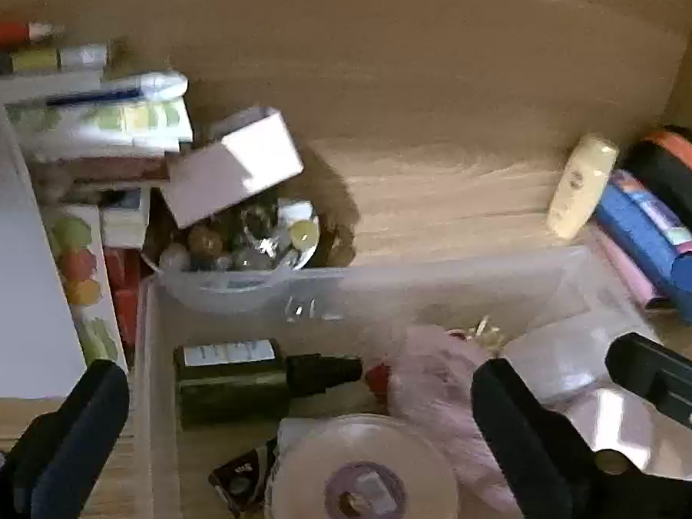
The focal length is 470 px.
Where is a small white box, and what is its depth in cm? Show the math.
Location: (236, 165)
Endpoints: (162, 194), (289, 133)
Apparent size = √((289 − 162)² + (194 − 133)²) = 141 px
True size ≈ 7.1 cm
Distance = focal length × true size ÷ apparent size = 470 × 7.1 ÷ 141 = 23.7 cm
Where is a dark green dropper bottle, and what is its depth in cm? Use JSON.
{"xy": [232, 380], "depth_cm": 20.7}
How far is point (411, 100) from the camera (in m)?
0.320
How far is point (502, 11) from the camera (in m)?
0.290
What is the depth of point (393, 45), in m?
0.290
